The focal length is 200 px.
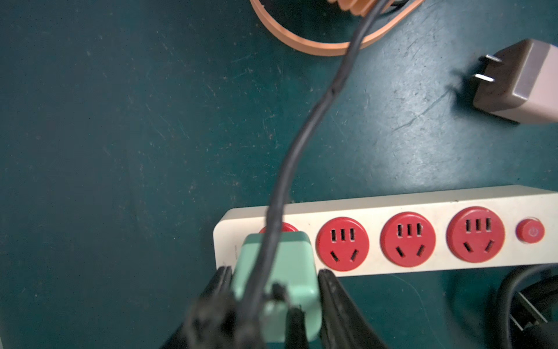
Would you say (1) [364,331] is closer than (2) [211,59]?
Yes

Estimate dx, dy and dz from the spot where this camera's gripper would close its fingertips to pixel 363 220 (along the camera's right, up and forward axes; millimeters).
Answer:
(60, 18, 40)

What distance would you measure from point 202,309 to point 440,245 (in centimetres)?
15.4

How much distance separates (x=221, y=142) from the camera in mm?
162

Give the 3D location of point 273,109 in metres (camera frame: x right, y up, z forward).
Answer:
(-0.002, 0.046, 0.158)

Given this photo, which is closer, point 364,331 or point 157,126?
point 364,331

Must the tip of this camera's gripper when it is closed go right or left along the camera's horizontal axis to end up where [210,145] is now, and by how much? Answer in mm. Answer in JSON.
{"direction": "left", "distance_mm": 55}

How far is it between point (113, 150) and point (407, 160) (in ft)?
0.80

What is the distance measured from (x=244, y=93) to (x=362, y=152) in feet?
0.35

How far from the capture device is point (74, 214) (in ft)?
0.56

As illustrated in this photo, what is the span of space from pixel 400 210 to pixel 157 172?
0.19 meters

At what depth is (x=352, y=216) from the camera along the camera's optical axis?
0.14m

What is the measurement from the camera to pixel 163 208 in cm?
16.7

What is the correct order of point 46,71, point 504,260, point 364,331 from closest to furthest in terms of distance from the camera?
point 364,331
point 504,260
point 46,71

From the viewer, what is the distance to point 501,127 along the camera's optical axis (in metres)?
0.15

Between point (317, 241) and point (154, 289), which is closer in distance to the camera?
point (317, 241)

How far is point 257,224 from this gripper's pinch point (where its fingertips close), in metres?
0.05

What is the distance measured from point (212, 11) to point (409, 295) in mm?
273

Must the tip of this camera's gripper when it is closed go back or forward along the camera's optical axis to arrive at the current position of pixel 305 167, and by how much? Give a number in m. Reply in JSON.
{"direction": "forward", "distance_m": 0.066}

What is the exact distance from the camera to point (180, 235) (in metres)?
0.17

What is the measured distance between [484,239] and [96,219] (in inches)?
11.74

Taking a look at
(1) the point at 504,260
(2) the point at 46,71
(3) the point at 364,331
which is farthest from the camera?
(2) the point at 46,71

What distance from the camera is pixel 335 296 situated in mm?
74

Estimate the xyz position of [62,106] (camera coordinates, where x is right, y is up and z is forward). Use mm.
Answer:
(-178, 49, 162)

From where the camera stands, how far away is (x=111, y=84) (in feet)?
0.53

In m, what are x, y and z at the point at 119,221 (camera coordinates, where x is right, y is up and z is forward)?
(-0.136, -0.042, 0.169)

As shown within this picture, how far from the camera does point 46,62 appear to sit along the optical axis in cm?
16.0
